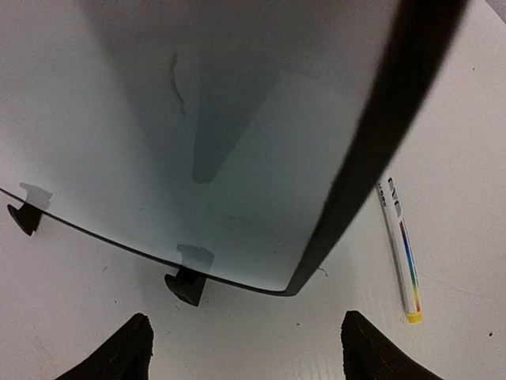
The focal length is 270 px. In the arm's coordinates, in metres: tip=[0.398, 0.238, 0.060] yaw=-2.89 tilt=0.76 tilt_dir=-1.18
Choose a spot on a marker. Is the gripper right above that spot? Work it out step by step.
Marker: at (389, 197)
Where the gripper would land: (265, 304)
Offset right in the image ≈ 0.083 m
Offset up in the image ≈ 0.063 m
Image right, in the arm's axes = (cos(yaw), sin(yaw)) = (cos(-2.89), sin(-2.89)) = (-0.969, -0.249)
Image up, in the arm's axes = (-sin(yaw), cos(yaw)) = (0.249, -0.969)
Move = offset right × image right + offset up × image up = 0.083 × (-0.969, -0.249) + 0.063 × (0.249, -0.969) = (-0.065, -0.082) m
New position = tip + move = (0.398, 0.238) + (-0.065, -0.082) = (0.333, 0.156) m
Distance to move = √((-0.065)² + (-0.082)²) = 0.105 m
Lined up (within 0.02 m)? 0.105 ≥ 0.02, so no
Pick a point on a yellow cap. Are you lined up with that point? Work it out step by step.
Yellow cap: at (413, 318)
Where the gripper would land: (265, 304)
Offset right in the image ≈ 0.095 m
Offset up in the image ≈ -0.016 m
Image right, in the arm's axes = (cos(yaw), sin(yaw)) = (cos(-2.89), sin(-2.89)) = (-0.969, -0.249)
Image up, in the arm's axes = (-sin(yaw), cos(yaw)) = (0.249, -0.969)
Move = offset right × image right + offset up × image up = 0.095 × (-0.969, -0.249) + (-0.016) × (0.249, -0.969) = (-0.096, -0.008) m
New position = tip + move = (0.398, 0.238) + (-0.096, -0.008) = (0.302, 0.230) m
Distance to move = √((-0.096)² + (-0.008)²) = 0.096 m
Lined up (within 0.02 m)? 0.096 ≥ 0.02, so no
